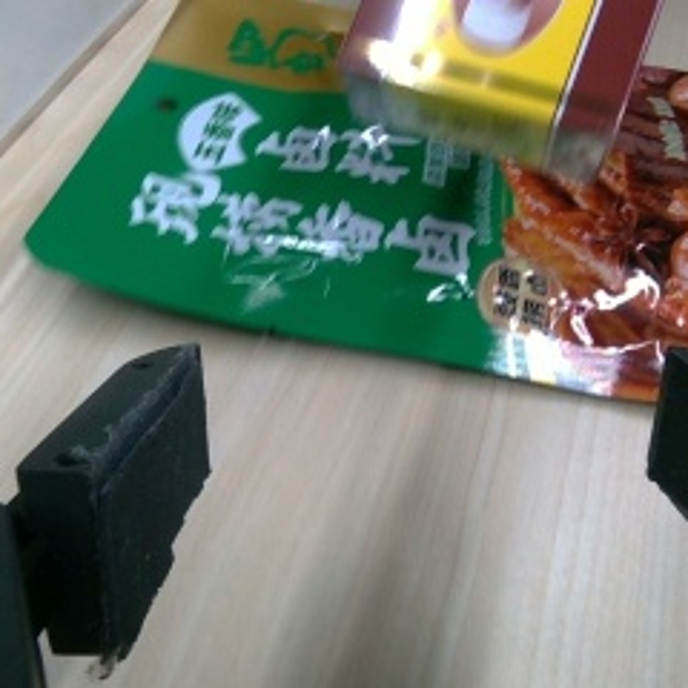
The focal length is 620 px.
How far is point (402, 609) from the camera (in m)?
0.142
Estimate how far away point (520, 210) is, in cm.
19.2
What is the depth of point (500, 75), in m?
0.119
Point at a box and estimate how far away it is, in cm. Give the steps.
Location: (491, 67)
Edges: (348, 91), (626, 91)
Size in pixels = 626 − 348 = 278 px
Real size ≈ 5.4 cm
Distance = focal length × real size / size in pixels = 620 × 5.4 / 278 = 12.0 cm
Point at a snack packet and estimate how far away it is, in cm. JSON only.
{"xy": [371, 227], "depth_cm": 18.3}
